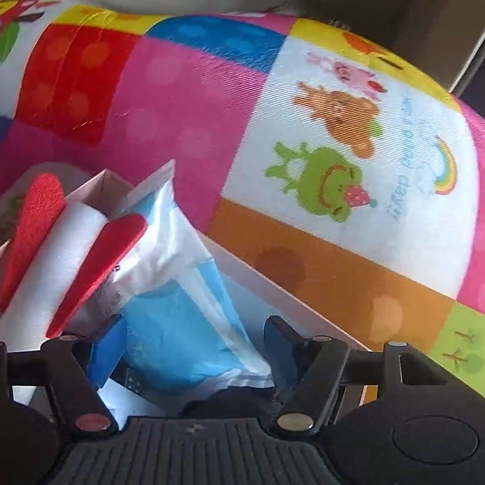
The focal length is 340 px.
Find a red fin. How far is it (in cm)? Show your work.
Position in the image: (119, 236)
Endpoints: (57, 310), (137, 213)
Size in the image = sqrt((137 - 57)^2 + (310 - 213)^2) = 126 px
True size: about 5.8 cm
Distance from the camera = focal length * true size / size in the image = 340 * 5.8 / 126 = 15.7 cm
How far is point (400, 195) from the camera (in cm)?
21.0
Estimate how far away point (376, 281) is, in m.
0.216
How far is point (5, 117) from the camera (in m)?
0.264
